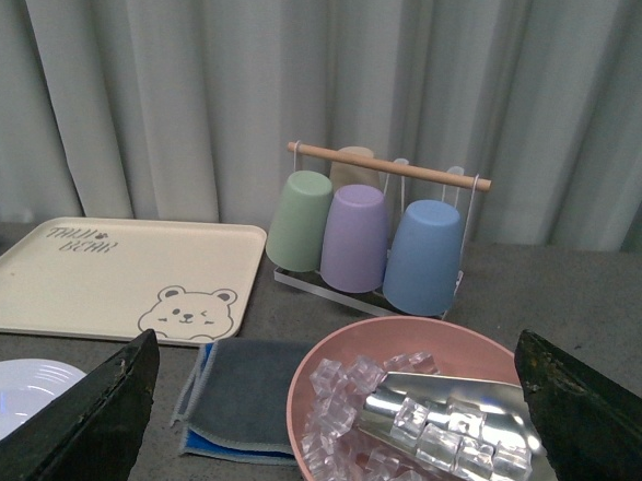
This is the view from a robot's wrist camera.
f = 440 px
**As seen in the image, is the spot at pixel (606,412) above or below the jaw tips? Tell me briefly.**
In the image, the spot at pixel (606,412) is below the jaw tips.

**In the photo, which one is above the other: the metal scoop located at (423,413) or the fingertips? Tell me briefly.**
In the photo, the fingertips are above the metal scoop located at (423,413).

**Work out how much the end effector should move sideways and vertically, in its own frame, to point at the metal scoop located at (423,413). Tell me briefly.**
Shift 8.8 cm right and 19.9 cm down.

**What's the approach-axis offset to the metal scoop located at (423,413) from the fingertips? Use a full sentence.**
In the pointing direction, the distance still to close between the jaws and the metal scoop located at (423,413) is 13.8 cm.

